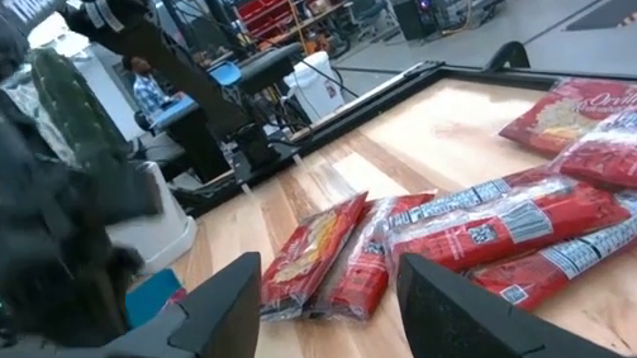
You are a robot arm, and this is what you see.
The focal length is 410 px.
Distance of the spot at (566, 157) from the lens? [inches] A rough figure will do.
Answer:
about 13 inches
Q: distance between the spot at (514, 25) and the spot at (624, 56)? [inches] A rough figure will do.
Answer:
about 47 inches
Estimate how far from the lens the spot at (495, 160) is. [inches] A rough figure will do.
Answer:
about 18 inches
